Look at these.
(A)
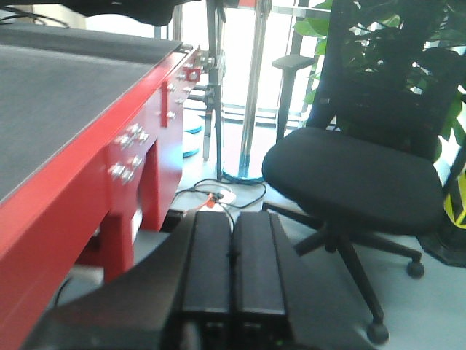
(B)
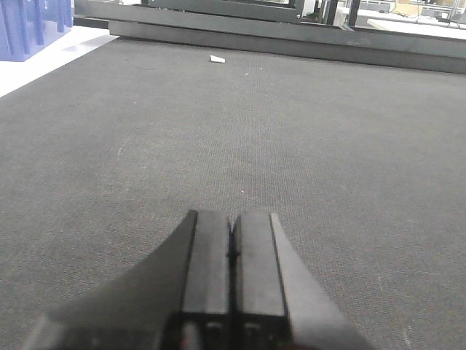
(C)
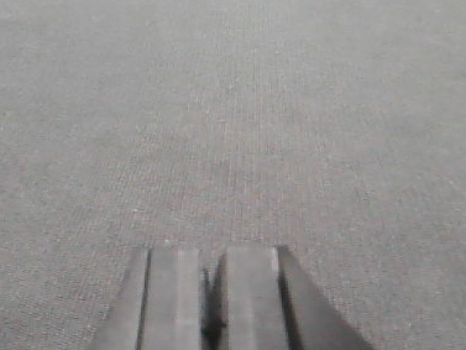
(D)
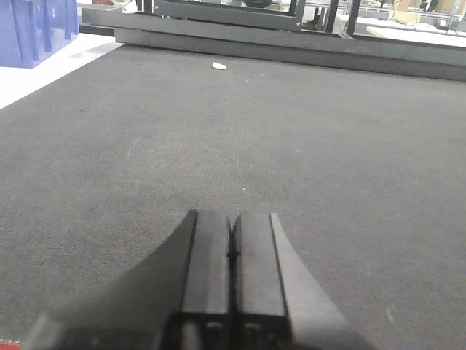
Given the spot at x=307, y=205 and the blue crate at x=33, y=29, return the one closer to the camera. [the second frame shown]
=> the spot at x=307, y=205
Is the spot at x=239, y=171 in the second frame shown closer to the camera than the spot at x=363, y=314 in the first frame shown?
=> yep
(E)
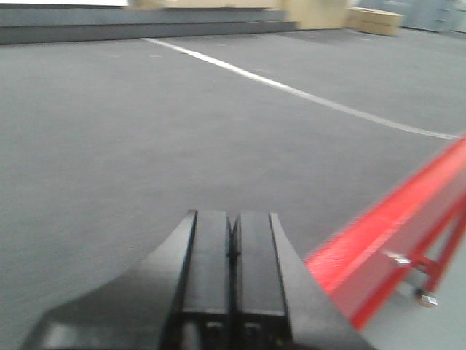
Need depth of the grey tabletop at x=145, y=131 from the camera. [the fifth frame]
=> about 47.5 centimetres
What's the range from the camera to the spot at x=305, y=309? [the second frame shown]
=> about 7.2 centimetres
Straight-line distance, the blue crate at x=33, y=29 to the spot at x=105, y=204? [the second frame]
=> about 70.0 centimetres
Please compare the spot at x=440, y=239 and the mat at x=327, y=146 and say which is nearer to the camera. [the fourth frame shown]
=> the spot at x=440, y=239
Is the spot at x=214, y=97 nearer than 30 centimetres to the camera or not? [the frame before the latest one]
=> nope
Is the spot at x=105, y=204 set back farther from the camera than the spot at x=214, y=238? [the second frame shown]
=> yep
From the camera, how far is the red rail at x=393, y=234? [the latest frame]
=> about 35.3 centimetres
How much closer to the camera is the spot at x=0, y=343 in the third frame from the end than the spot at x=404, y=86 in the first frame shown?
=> 96.1 centimetres
